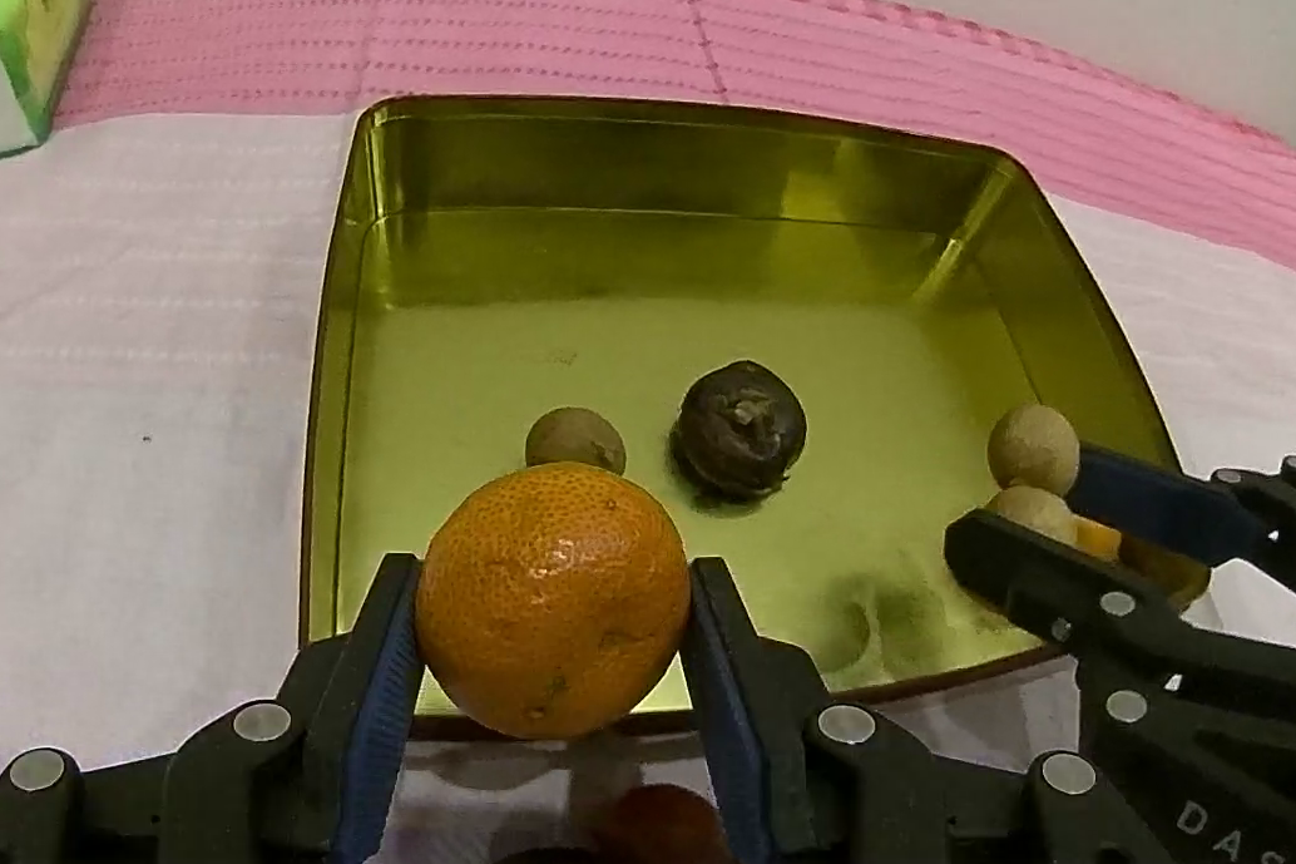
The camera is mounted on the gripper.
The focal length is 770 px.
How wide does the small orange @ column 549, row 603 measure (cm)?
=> 4
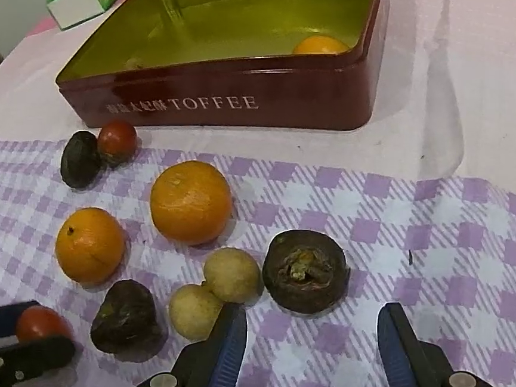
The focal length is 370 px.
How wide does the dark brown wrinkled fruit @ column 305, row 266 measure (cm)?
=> 4
